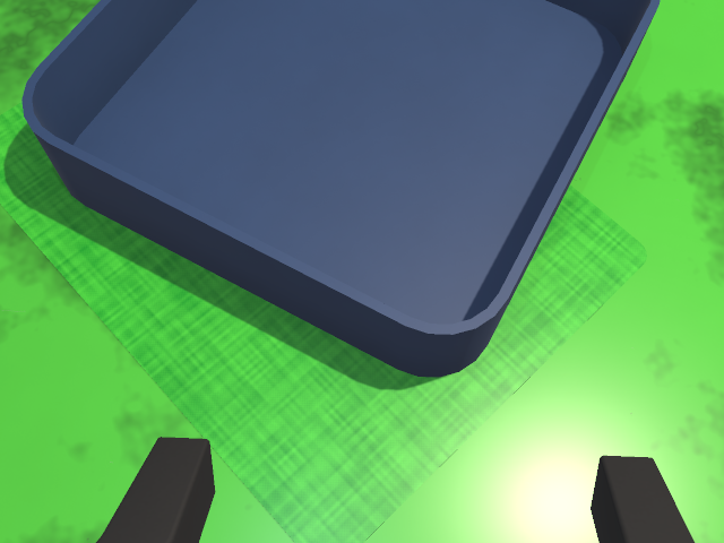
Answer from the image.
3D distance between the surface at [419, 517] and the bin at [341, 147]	20.5 cm.
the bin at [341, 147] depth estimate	45.1 cm.
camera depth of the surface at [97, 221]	43.1 cm.
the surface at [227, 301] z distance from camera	41.2 cm.
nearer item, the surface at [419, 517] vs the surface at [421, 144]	The surface at [419, 517].
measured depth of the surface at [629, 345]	40.5 cm.
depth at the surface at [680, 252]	42.9 cm.
